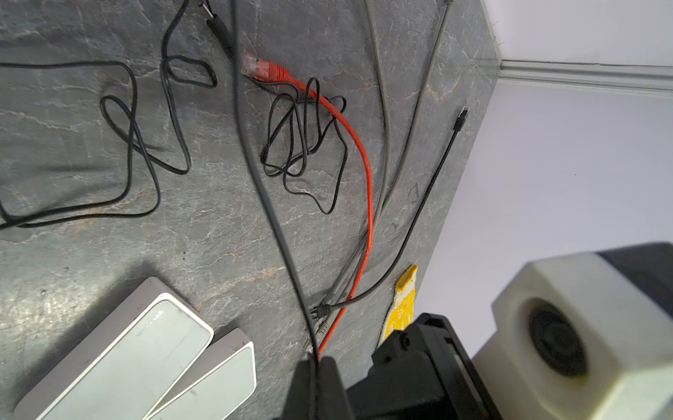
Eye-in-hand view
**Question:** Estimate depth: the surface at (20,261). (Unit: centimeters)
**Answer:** Roughly 14.1 centimeters.

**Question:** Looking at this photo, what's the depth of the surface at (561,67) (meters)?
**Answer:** It's about 0.667 meters away.

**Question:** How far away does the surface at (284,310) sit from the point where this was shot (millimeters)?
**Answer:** About 338 millimeters.

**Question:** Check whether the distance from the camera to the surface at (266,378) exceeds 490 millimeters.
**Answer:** no

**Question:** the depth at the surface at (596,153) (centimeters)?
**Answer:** Close to 64.9 centimeters.

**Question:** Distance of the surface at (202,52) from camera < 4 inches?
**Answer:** no

